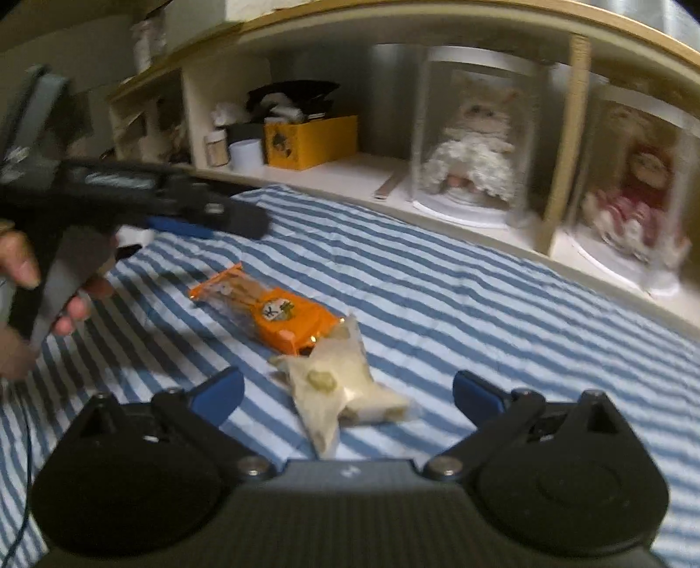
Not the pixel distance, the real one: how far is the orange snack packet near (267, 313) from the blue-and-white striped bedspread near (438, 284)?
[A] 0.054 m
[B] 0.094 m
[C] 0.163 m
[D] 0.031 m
[C] 0.163 m
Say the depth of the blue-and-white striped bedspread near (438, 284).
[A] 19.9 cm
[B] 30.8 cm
[B] 30.8 cm
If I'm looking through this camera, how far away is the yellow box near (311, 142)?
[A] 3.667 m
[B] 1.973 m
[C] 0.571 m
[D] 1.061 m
[C] 0.571 m
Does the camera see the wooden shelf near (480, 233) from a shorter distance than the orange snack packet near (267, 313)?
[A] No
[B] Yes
[A] No
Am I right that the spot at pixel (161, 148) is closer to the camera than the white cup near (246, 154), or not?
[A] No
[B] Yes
[A] No
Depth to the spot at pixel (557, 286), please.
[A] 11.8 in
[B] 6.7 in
[A] 11.8 in
